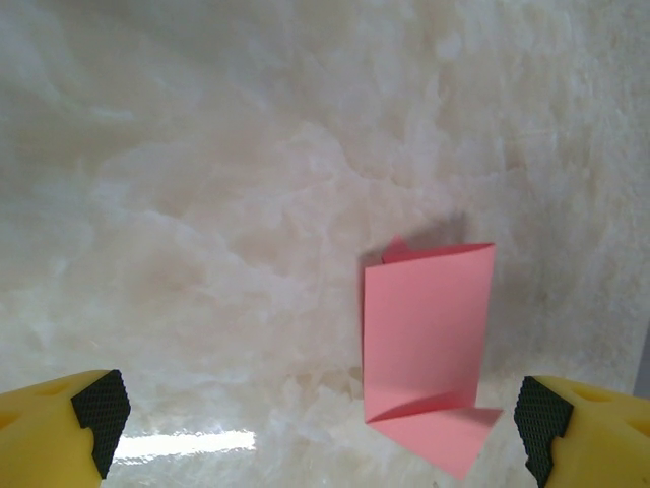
depth to the point at column 598, row 462 = 6.9 centimeters
depth of the point at column 360, row 180 = 21.3 centimeters
viewer distance to the point at column 498, row 386 = 33.7 centimeters
distant one of the point at column 62, row 113, the point at column 380, row 199 = The point at column 380, row 199
the point at column 260, row 24 range from camera = 16.8 centimeters
range the point at column 260, row 24 to the point at column 498, row 386 = 32.4 centimeters
